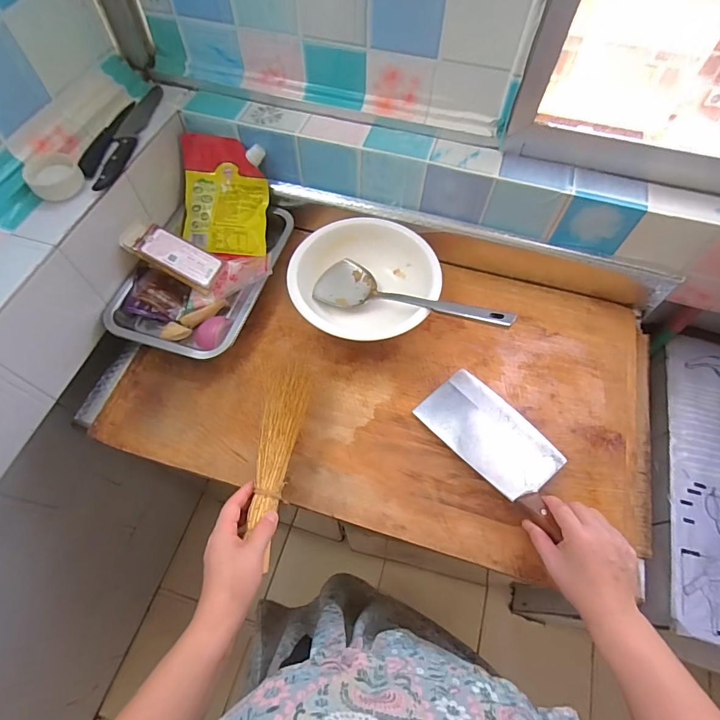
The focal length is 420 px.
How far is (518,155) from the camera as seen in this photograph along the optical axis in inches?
23.78

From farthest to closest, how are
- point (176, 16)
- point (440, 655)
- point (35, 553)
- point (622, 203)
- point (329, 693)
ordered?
1. point (35, 553)
2. point (176, 16)
3. point (622, 203)
4. point (440, 655)
5. point (329, 693)

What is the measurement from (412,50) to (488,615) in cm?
127.4

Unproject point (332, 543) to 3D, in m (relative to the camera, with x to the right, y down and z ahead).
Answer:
(-0.080, 0.529, 1.216)

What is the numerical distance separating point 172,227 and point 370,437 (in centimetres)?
47.7

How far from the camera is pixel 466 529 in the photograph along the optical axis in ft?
1.726

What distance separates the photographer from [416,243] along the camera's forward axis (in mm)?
642

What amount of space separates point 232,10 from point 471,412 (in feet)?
2.150

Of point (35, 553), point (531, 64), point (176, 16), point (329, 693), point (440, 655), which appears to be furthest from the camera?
point (35, 553)

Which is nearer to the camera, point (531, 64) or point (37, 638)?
point (531, 64)

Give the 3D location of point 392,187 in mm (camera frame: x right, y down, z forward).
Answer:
(51, -268, 652)

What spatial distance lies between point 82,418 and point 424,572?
972mm

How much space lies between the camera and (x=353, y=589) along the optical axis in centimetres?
88.4

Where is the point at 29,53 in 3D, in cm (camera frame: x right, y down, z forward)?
(-42.4, -39.3, 54.0)

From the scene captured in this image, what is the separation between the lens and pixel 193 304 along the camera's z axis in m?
0.646

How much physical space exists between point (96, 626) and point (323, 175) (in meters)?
1.068

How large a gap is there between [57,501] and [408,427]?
64.3cm

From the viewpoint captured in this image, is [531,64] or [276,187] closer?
[531,64]

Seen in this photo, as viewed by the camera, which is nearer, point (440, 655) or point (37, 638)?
point (440, 655)

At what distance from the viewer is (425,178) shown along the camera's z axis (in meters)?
0.620

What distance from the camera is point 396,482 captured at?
21.79 inches

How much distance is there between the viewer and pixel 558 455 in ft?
1.777

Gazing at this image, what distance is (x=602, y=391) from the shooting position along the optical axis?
1.983 ft
